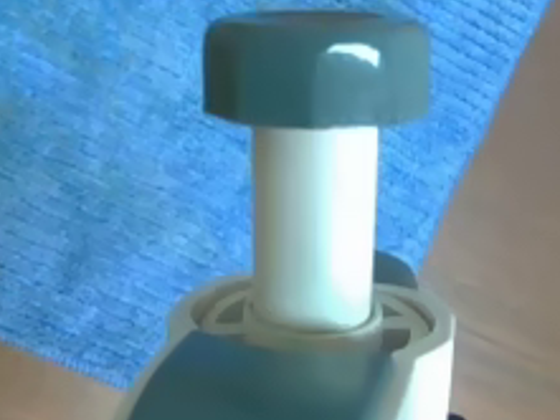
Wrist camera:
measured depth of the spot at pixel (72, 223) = 36.0 cm
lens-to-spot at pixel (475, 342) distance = 41.6 cm
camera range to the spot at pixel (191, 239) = 37.5 cm
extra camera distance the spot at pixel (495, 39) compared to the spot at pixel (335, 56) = 34.6 cm
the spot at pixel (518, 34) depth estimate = 41.6 cm
